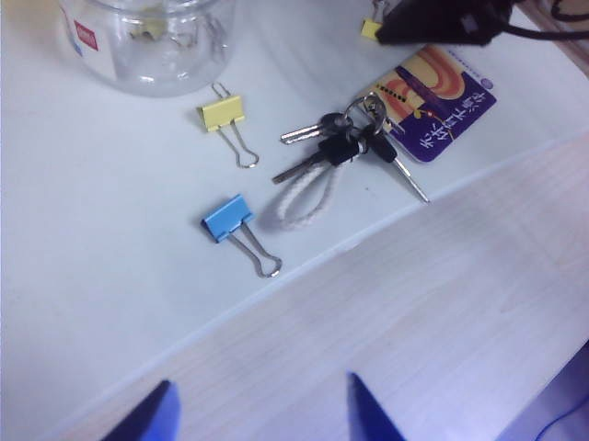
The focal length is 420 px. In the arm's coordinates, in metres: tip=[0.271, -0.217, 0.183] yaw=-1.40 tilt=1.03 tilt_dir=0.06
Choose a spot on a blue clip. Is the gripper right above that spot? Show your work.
Blue clip: at (225, 218)
Spot straight below the gripper: (225, 430)
Offset right in the picture: about -0.014 m
Offset up in the picture: about 0.099 m
Picture right, in the arm's axes = (cos(yaw), sin(yaw)) = (cos(-1.40), sin(-1.40)) = (0.170, -0.985)
Picture up, in the arm's axes = (-sin(yaw), cos(yaw)) = (0.985, 0.170)
Move = offset right * picture right + offset up * picture up = -0.014 * (0.170, -0.985) + 0.099 * (0.985, 0.170) = (0.095, 0.031) m
Goal = tip + move = (0.271, -0.217) + (0.095, 0.031) = (0.366, -0.186) m
Length of the move = sqrt(0.095^2 + 0.031^2) = 0.100 m
Lined up (within 0.02 m)? 0.100 >= 0.02, so no
